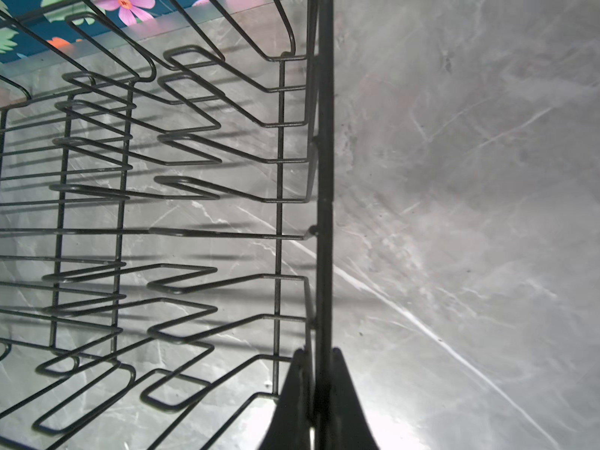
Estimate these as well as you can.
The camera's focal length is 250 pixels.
| camera proximity the point at (307, 248) vs the point at (127, 276) | the point at (307, 248) |
| real distance the point at (307, 248) to the point at (127, 276) | 17.5 centimetres |
| camera-to-point at (494, 375) distance | 16.1 centimetres |
| the point at (146, 329) distance from lens | 24.1 centimetres |
| real distance the point at (28, 194) to the point at (146, 329) | 20.6 centimetres |
| camera range to the point at (28, 194) | 29.8 centimetres |
| depth to the point at (568, 23) | 15.5 centimetres |
| the point at (339, 257) depth value | 19.4 centimetres |
